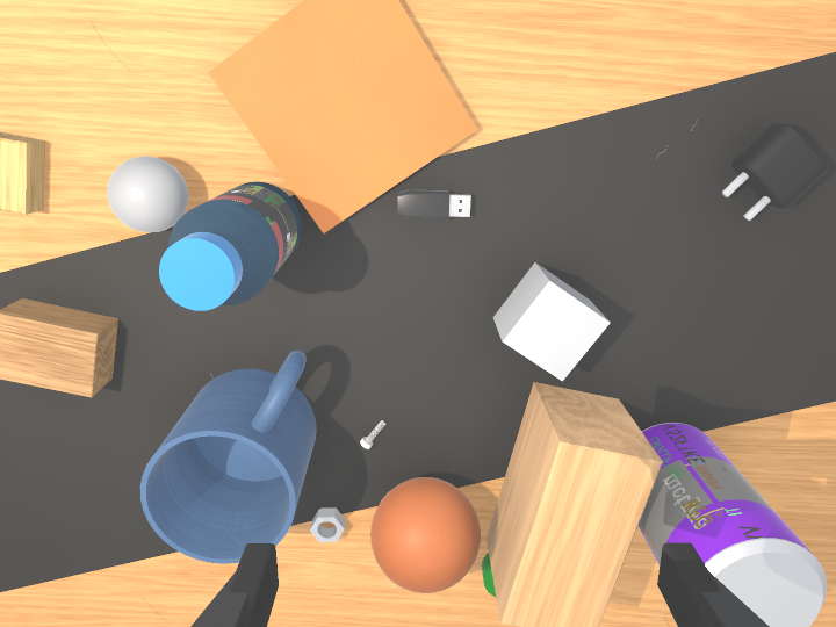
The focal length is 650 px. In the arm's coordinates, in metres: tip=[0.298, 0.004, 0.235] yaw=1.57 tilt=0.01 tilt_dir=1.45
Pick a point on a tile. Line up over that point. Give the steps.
Tile: at (343, 101)
Going straight down, the gripper lands at: (430, 262)
Error right in the picture ≈ -0.046 m
Error up in the picture ≈ 0.088 m
Picture right, in the arm's axes = (cos(yaw), sin(yaw)) = (cos(1.57), sin(1.57)) = (0.001, 1.000)
Picture up, in the arm's axes = (-sin(yaw), cos(yaw)) = (-1.000, 0.001)
Move = error right · picture right + error up · picture up = -0.046 · (0.001, 1.000) + 0.088 · (-1.000, 0.001) = (-0.088, -0.046) m
New position = tip + move = (0.298, 0.004) + (-0.088, -0.046) = (0.210, -0.042) m
Distance to move = √((-0.088)² + (-0.046)²) = 0.099 m
Lined up already (within 0.02 m)? 0.099 ≥ 0.02, so no
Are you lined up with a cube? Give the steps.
Cube: at (549, 322)
Going straight down, the gripper lands at: (430, 262)
Error right in the picture ≈ 0.062 m
Error up in the picture ≈ -0.024 m
Picture right, in the arm's axes = (cos(yaw), sin(yaw)) = (cos(1.57), sin(1.57)) = (0.001, 1.000)
Picture up, in the arm's axes = (-sin(yaw), cos(yaw)) = (-1.000, 0.001)
Move = error right · picture right + error up · picture up = 0.062 · (0.001, 1.000) + (-0.024) · (-1.000, 0.001) = (0.024, 0.062) m
New position = tip + move = (0.298, 0.004) + (0.024, 0.062) = (0.322, 0.066) m
Distance to move = √(0.024² + 0.062²) = 0.066 m
Lined up (within 0.02 m)? 0.066 ≥ 0.02, so no
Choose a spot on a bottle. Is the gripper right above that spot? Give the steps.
Bottle: at (230, 246)
Going straight down, the gripper lands at: (430, 262)
Error right in the picture ≈ -0.085 m
Error up in the picture ≈ 0.032 m
Picture right, in the arm's axes = (cos(yaw), sin(yaw)) = (cos(1.57), sin(1.57)) = (0.001, 1.000)
Picture up, in the arm's axes = (-sin(yaw), cos(yaw)) = (-1.000, 0.001)
Move = error right · picture right + error up · picture up = -0.085 · (0.001, 1.000) + 0.032 · (-1.000, 0.001) = (-0.032, -0.085) m
New position = tip + move = (0.298, 0.004) + (-0.032, -0.085) = (0.266, -0.081) m
Distance to move = √((-0.032)² + (-0.085)²) = 0.091 m
Lined up (within 0.02 m)? 0.091 ≥ 0.02, so no
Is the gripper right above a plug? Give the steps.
Plug: at (432, 204)
Going straight down, the gripper lands at: (430, 262)
Error right in the picture ≈ 0.001 m
Error up in the picture ≈ 0.034 m
Picture right, in the arm's axes = (cos(yaw), sin(yaw)) = (cos(1.57), sin(1.57)) = (0.001, 1.000)
Picture up, in the arm's axes = (-sin(yaw), cos(yaw)) = (-1.000, 0.001)
Move = error right · picture right + error up · picture up = 0.001 · (0.001, 1.000) + 0.034 · (-1.000, 0.001) = (-0.034, 0.001) m
New position = tip + move = (0.298, 0.004) + (-0.034, 0.001) = (0.264, 0.005) m
Distance to move = √((-0.034)² + 0.001²) = 0.034 m
Lined up (within 0.02 m)? 0.034 ≥ 0.02, so no
